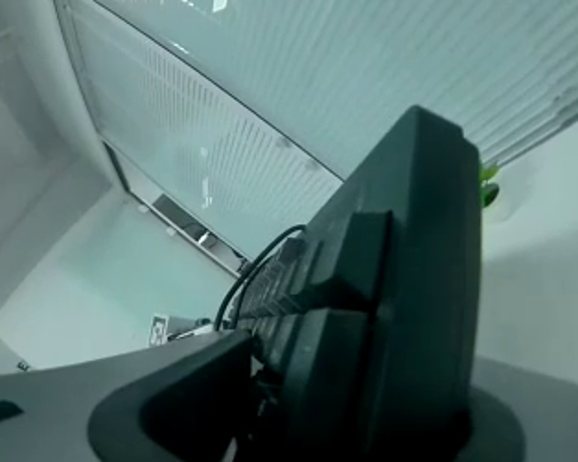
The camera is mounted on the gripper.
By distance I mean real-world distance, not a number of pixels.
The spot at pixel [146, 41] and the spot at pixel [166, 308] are 6.3 ft apart.
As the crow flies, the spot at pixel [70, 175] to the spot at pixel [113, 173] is 2.1 ft.
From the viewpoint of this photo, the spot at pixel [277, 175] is 2.7 ft away.
